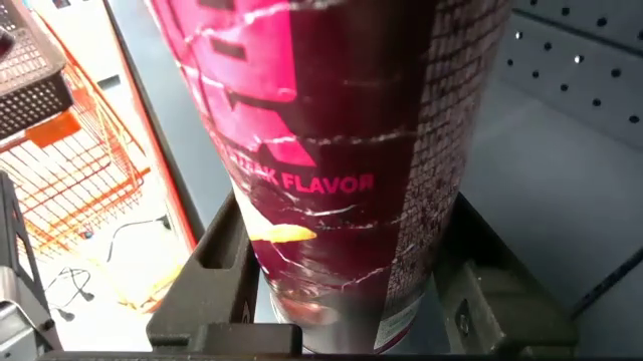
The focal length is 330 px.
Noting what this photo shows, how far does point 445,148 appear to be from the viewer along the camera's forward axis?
0.197 feet

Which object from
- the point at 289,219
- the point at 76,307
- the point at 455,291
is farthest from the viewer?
the point at 76,307

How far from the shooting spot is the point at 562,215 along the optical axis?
0.23 meters

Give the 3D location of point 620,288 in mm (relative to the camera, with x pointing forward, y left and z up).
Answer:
(195, -178, -66)

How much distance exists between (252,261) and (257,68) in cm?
6.3

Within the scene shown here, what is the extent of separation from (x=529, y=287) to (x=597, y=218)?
20.2 cm

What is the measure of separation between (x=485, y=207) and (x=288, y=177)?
22.2 cm

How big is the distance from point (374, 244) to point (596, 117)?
0.28 m

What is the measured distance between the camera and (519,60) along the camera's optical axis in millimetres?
280

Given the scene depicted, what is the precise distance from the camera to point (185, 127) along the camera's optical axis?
344 mm

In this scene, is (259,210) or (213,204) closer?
(259,210)

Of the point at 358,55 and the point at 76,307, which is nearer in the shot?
the point at 358,55

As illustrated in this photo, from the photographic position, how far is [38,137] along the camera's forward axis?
599 mm

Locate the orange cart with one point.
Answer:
[70, 191]

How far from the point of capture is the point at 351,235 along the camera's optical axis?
68 millimetres

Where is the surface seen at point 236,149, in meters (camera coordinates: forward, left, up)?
(0.059, 0.015, 0.005)

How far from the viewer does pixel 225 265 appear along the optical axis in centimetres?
9.2

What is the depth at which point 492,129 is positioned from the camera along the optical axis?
283mm
